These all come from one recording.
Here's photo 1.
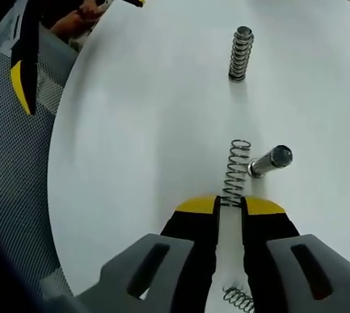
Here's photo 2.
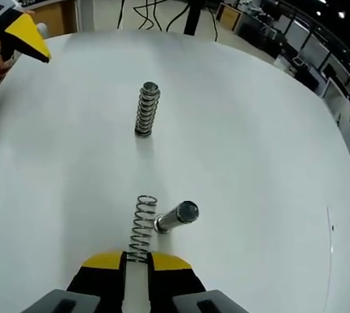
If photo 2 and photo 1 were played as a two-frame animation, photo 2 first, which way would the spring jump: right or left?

right

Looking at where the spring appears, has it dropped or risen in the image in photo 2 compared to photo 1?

dropped

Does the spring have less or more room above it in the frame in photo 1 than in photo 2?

less

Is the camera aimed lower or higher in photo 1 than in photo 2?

lower

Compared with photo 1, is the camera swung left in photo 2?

no

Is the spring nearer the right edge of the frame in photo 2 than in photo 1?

no

